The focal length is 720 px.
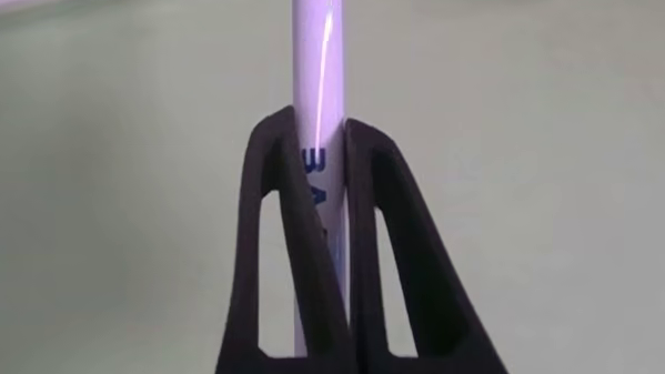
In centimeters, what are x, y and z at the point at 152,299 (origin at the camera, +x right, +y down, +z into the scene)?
(-6.4, 3.9, 24.9)

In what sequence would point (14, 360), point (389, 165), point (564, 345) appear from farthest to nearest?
point (564, 345) > point (14, 360) > point (389, 165)

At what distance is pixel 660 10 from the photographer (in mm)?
288

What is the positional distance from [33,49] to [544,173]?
0.196 m

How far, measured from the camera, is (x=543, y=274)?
0.266 metres

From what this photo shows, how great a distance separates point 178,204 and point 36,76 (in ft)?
0.238

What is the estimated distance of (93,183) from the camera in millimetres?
253

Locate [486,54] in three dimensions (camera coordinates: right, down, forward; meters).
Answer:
(0.058, -0.050, 0.277)

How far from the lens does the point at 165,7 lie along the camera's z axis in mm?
267

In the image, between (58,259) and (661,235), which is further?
(661,235)

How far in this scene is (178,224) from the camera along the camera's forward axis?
0.254 metres

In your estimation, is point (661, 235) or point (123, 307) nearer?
point (123, 307)

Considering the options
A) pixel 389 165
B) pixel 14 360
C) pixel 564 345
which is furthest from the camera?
pixel 564 345

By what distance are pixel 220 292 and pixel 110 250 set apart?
0.042 m

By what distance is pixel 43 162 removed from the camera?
0.252 m

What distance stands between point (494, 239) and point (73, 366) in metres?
0.156

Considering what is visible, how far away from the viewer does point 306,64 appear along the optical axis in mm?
127

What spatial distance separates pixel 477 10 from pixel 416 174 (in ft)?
0.229

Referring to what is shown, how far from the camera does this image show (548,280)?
0.265 meters

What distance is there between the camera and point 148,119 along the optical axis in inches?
10.20

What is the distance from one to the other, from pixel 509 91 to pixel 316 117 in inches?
6.52

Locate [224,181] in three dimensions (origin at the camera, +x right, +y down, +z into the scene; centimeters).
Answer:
(-3.9, -0.2, 25.9)

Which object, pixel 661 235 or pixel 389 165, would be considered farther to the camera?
pixel 661 235
